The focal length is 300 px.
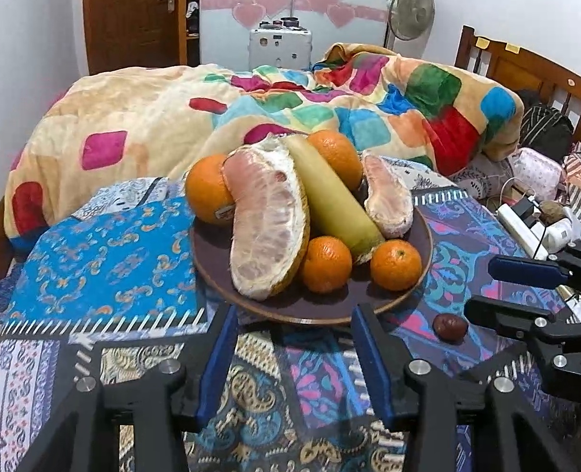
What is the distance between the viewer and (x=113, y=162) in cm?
42.2

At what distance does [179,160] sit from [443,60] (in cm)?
177.2

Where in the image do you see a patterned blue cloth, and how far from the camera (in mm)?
(114, 258), 220 mm

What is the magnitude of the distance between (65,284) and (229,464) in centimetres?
19.5

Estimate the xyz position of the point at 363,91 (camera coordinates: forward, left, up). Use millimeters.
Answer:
(792, -219, 435)

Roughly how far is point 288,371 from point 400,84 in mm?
777

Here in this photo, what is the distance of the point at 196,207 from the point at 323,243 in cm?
10.1

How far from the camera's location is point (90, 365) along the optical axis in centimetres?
14.7

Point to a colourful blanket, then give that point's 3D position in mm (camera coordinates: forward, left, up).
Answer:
(343, 105), at (597, -116, 288)

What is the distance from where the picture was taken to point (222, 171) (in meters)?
0.21

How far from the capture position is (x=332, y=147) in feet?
0.80

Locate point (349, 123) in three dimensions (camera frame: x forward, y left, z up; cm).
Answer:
(56.3, -12.1, 23.0)

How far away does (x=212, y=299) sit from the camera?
198mm

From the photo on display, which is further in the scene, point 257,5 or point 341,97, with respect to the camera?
point 257,5

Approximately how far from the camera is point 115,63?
6.109ft

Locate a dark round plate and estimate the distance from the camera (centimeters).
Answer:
(424, 234), 22.2 centimeters

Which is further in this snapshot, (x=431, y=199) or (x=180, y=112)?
(x=180, y=112)

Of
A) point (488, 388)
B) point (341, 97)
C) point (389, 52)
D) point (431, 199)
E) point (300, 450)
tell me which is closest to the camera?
point (488, 388)

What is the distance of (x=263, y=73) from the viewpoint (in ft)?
3.04

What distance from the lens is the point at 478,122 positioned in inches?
20.25
